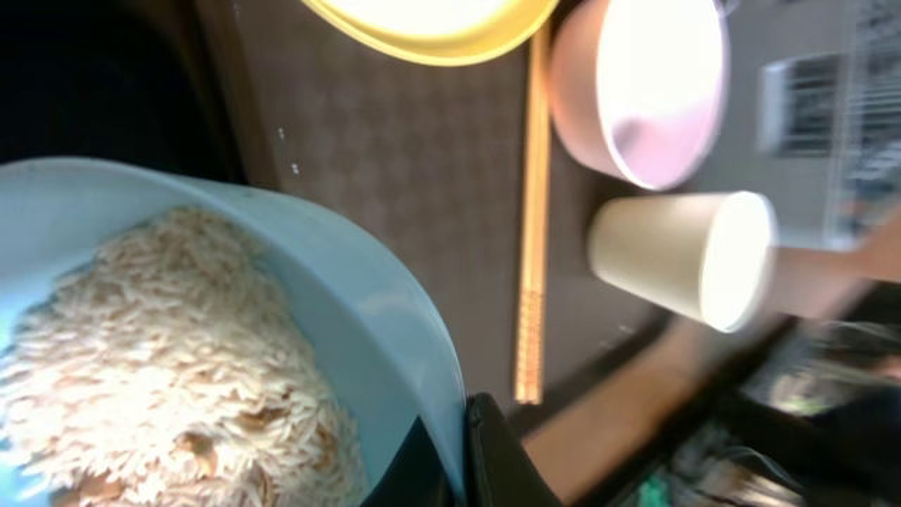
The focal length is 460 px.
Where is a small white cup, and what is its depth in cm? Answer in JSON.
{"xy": [680, 247], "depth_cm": 24.6}
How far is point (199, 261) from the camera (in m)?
0.104
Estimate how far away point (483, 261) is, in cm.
25.7
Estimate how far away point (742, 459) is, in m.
0.412
